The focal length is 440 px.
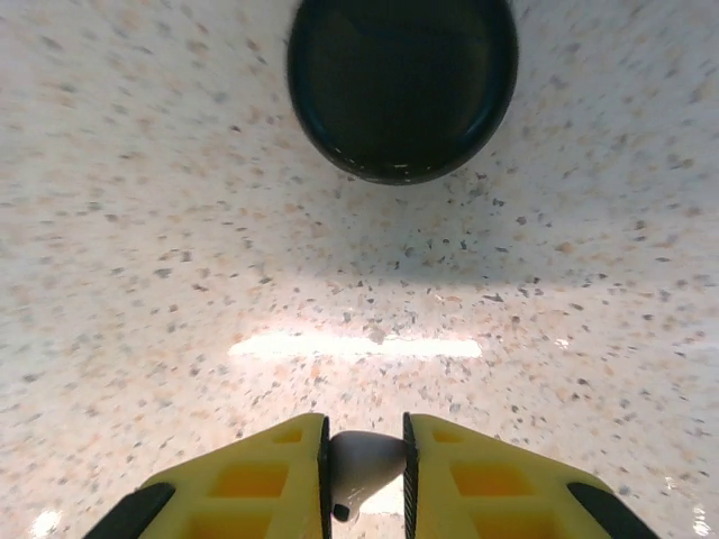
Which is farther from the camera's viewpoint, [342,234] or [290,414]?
[290,414]

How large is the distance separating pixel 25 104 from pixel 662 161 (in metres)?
0.166

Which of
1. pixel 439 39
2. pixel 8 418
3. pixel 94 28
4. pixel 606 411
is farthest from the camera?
pixel 8 418

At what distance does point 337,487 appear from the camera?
0.087 metres

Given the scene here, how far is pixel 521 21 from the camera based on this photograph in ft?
0.324

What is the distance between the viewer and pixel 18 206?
13.0cm

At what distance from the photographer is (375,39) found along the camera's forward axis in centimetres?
8.6

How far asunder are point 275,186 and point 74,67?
0.060 m

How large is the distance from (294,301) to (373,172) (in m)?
0.049

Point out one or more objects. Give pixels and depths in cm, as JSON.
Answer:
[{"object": "pale earbud", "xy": [365, 455], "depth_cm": 8.6}, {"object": "dark round disc", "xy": [402, 85], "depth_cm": 8.9}]

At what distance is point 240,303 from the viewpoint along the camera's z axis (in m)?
0.132

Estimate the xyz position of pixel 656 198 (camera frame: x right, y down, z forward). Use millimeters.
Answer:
(73, -19, 108)

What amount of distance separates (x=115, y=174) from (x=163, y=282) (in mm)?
33

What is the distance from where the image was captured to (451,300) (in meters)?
0.124

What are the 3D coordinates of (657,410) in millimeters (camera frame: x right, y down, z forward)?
(87, 40, 128)

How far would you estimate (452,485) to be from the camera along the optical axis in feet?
0.206

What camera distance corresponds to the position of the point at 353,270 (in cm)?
12.4

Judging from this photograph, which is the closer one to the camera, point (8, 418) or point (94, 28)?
point (94, 28)
